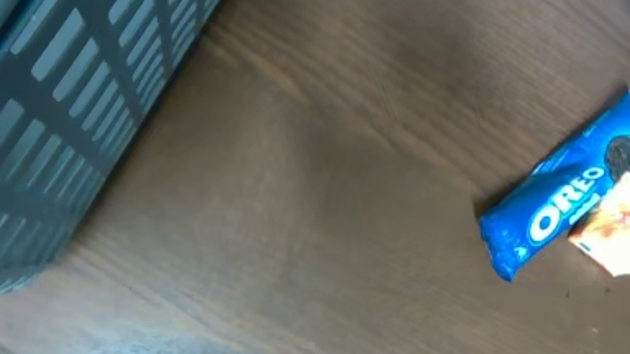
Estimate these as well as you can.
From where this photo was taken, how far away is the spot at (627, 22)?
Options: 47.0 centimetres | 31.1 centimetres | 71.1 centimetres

47.0 centimetres

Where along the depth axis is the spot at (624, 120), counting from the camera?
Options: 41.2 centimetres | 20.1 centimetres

41.2 centimetres

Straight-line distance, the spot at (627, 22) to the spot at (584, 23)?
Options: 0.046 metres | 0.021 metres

0.046 metres

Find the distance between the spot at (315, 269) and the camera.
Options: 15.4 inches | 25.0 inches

15.4 inches

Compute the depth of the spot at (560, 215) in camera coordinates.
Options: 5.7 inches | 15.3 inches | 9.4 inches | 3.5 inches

15.3 inches

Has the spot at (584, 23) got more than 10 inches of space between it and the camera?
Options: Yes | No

Yes

